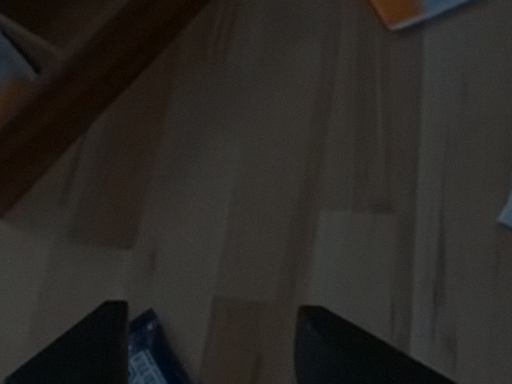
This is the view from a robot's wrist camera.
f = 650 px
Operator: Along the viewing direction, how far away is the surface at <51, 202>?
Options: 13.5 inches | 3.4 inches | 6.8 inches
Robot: 13.5 inches
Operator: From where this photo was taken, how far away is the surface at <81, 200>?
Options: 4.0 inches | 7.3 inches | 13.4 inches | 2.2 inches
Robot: 13.4 inches
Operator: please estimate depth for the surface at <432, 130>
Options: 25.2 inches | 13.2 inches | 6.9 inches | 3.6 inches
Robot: 13.2 inches
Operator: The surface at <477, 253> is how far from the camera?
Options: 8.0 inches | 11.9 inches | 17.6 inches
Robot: 11.9 inches
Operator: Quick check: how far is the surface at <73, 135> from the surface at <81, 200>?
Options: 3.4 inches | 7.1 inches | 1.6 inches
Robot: 1.6 inches
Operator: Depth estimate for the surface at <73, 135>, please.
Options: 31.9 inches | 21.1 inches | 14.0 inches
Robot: 14.0 inches
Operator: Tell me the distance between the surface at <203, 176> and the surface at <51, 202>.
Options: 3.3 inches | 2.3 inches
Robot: 3.3 inches
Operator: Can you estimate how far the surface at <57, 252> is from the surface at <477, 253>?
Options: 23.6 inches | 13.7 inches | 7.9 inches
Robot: 7.9 inches
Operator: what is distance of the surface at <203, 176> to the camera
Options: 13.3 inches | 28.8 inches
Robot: 13.3 inches
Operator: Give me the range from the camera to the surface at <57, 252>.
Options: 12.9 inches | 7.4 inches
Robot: 12.9 inches
